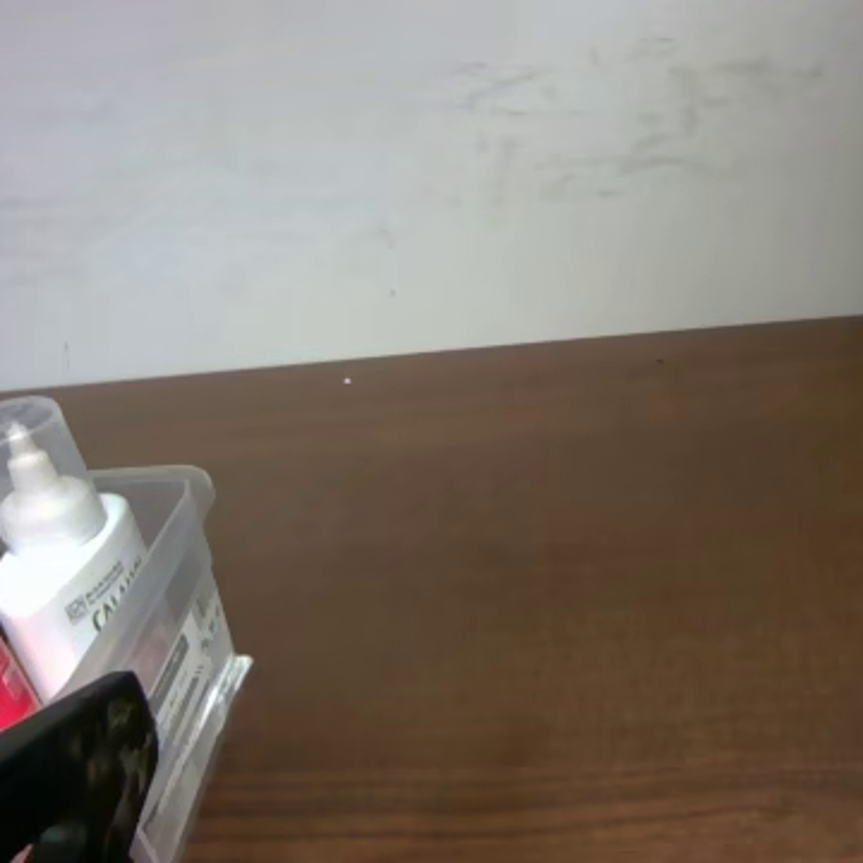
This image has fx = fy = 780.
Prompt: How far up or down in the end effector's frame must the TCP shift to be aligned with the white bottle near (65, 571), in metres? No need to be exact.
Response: 0.07 metres down

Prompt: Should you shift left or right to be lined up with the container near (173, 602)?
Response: Left

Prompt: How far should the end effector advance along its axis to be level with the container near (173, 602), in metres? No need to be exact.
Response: 0.14 metres

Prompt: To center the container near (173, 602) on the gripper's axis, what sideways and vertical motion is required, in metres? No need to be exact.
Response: 0.12 metres left, then 0.09 metres down

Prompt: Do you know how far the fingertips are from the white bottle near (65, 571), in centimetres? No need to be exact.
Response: 21 centimetres

